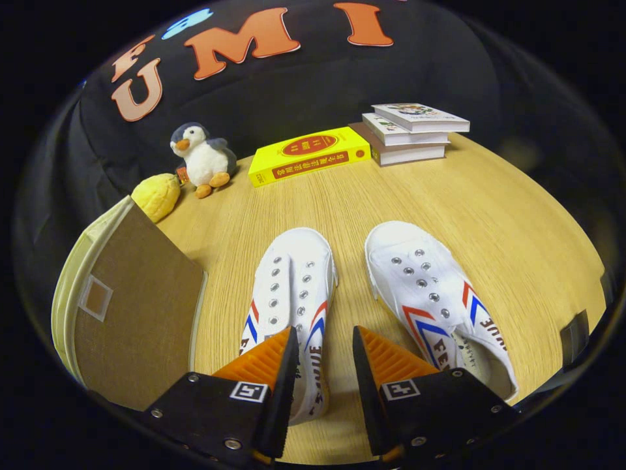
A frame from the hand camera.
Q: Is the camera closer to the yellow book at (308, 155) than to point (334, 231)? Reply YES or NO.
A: NO.
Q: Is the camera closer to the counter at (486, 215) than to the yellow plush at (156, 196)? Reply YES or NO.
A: YES.
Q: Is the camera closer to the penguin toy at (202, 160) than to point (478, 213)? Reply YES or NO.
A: NO.
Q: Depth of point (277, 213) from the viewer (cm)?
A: Somewhere near 36 centimetres.
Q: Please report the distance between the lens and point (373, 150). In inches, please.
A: Maybe 16 inches.
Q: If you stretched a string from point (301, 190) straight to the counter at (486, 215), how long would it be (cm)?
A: roughly 32 centimetres
